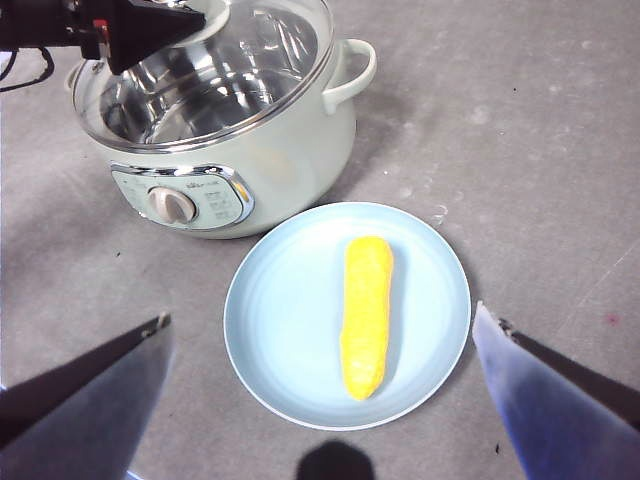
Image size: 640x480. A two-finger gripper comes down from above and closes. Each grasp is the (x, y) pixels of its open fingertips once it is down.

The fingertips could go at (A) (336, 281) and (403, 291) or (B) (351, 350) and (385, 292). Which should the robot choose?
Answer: A

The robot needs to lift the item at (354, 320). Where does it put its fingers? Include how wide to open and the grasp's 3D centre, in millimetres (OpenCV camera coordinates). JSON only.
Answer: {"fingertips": [[334, 320], [404, 320]], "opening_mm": 56, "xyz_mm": [33, 66, 363]}

